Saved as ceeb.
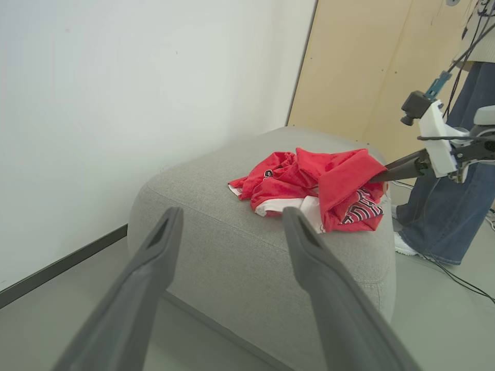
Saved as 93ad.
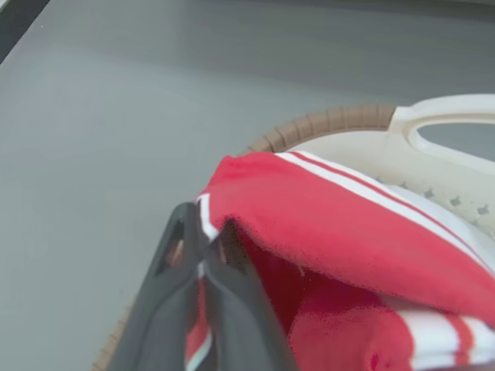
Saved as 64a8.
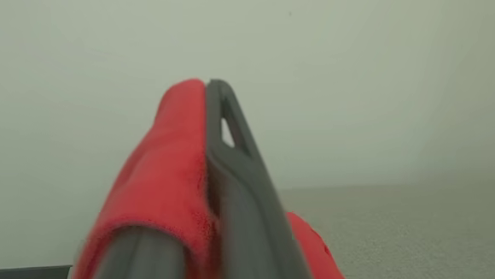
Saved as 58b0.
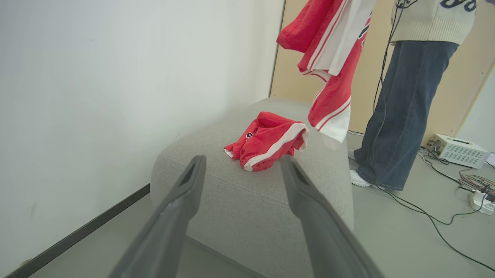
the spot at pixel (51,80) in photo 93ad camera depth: 49.8cm
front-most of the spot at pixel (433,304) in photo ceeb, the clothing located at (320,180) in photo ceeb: The clothing located at (320,180) in photo ceeb
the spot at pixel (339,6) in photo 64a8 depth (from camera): 84.3cm
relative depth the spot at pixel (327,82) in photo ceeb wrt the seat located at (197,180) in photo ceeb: 123.6cm
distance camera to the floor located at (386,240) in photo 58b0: 72.5cm
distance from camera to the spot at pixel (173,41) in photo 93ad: 48.6cm
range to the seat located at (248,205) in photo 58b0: 42.1cm
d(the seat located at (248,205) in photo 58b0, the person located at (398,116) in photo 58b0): 76.5cm
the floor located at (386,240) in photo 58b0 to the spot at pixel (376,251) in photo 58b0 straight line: 9.7cm
